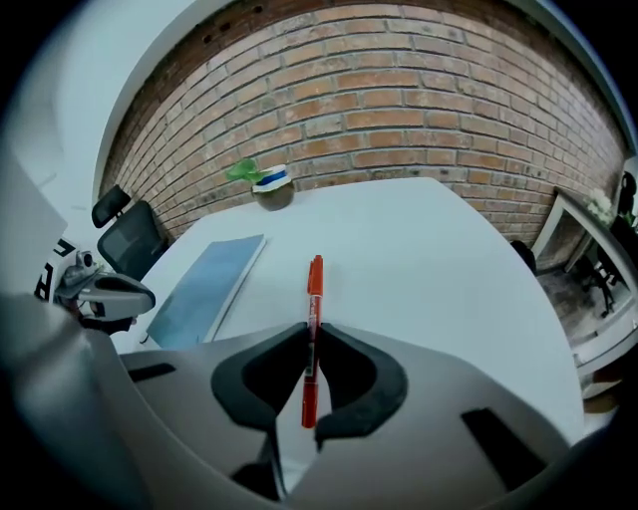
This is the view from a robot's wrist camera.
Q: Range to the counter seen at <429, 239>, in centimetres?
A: 17.3
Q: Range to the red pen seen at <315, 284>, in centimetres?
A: 13.6
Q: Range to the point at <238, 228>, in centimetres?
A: 33.1
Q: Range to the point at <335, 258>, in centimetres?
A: 19.0
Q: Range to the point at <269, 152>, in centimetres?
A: 44.6
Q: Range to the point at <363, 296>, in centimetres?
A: 14.3
